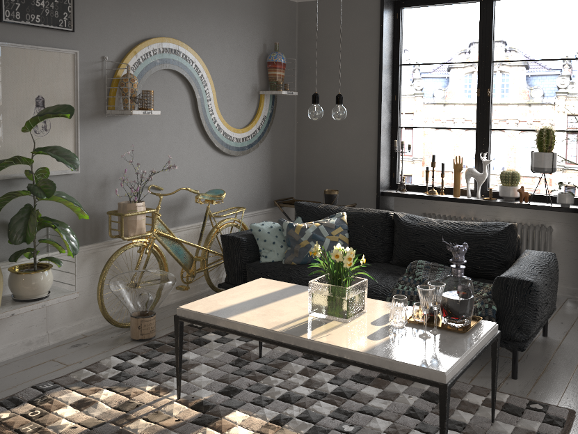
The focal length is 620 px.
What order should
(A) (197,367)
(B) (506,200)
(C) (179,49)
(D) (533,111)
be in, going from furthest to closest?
(D) (533,111)
(B) (506,200)
(C) (179,49)
(A) (197,367)

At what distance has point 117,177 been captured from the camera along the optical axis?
4425mm

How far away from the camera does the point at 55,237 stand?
4.07m

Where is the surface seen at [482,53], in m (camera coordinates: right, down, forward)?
(1.69, -1.42, 5.22)

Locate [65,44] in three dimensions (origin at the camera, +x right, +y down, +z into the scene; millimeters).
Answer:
(-1445, -1107, 3935)

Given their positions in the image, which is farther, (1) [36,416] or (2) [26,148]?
(2) [26,148]

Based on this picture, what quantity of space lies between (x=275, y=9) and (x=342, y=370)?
11.6ft

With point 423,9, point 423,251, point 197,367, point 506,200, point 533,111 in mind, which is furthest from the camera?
point 423,9

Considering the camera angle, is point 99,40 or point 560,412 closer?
point 560,412

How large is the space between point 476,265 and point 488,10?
238cm

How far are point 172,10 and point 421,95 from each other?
114 ft

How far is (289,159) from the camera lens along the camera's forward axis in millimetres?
6172

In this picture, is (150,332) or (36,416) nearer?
(36,416)

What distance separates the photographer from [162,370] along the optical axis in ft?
12.1

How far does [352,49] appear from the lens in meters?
5.71

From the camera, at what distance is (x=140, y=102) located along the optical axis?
4176 mm

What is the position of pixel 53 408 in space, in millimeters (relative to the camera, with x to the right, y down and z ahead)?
(-1170, 944, 3221)

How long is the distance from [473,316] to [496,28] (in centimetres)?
3506

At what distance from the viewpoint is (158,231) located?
4.53m

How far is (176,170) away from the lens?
489 centimetres

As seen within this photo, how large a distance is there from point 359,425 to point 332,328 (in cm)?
52

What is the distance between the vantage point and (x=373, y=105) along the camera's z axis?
18.6ft

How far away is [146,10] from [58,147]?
1375 mm
